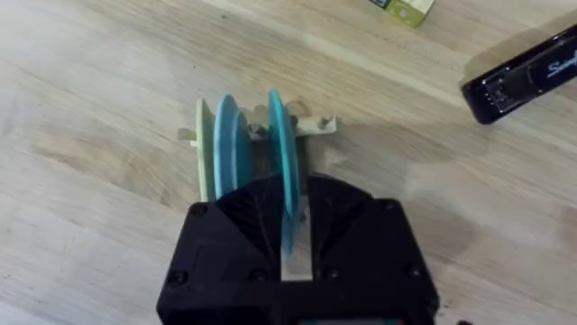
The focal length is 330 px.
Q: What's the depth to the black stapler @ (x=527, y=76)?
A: 238 mm
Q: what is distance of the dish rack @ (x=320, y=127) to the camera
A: 282 mm
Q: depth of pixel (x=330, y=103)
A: 298 mm
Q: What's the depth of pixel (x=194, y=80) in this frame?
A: 296 mm
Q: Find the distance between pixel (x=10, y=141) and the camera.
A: 296 mm
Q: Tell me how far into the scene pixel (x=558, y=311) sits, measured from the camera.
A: 301 mm
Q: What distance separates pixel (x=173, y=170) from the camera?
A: 297 mm
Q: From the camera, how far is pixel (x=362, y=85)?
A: 298 mm
